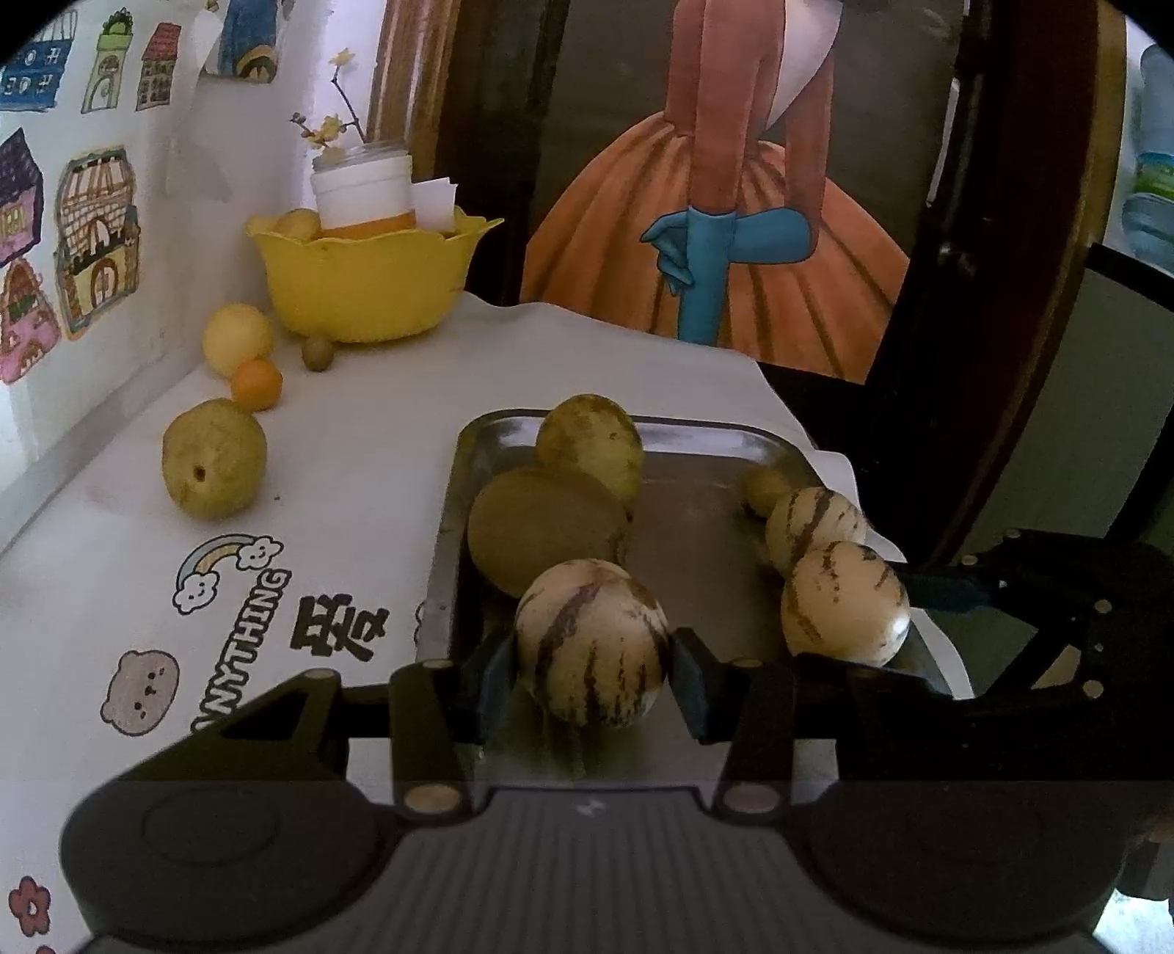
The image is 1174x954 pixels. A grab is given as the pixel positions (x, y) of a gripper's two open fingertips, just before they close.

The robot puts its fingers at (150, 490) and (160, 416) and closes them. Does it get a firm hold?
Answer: No

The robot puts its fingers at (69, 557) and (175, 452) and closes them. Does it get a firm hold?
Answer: No

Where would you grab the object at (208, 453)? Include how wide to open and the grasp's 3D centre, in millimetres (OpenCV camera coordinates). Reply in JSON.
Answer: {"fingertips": [[164, 517], [270, 441]], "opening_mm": 71, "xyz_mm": [-170, -15, 207]}

